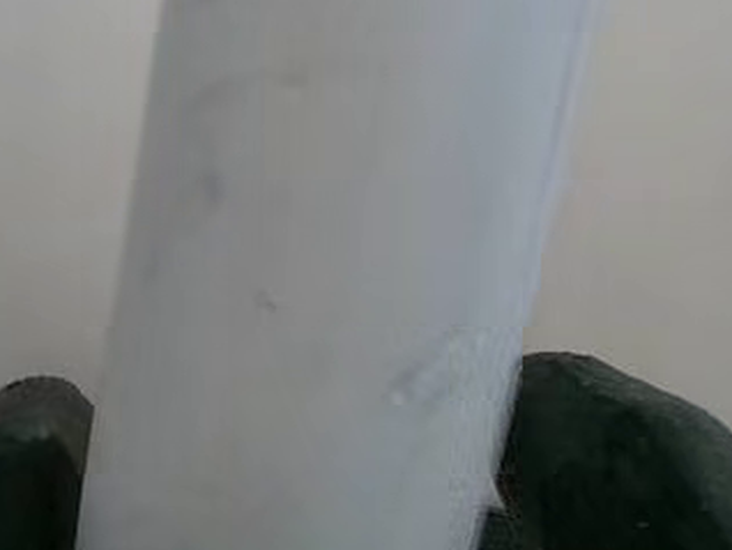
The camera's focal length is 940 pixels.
Prompt: How much more depth does pixel [514, 456] have than the leg at [341, 316] in inches? Roughly is fine.
Response: 1 in

Prompt: Estimate the camera's range to pixel [153, 401].
(A) 3 in
(B) 4 in
(C) 6 in
Response: A

Prompt: Depth estimate for pixel [500, 316], please.
(A) 1 in
(B) 3 in
(C) 6 in
(D) 11 in
Response: B

Prompt: Need depth of pixel [659, 535] from the camera.
(A) 3 in
(B) 5 in
Response: A

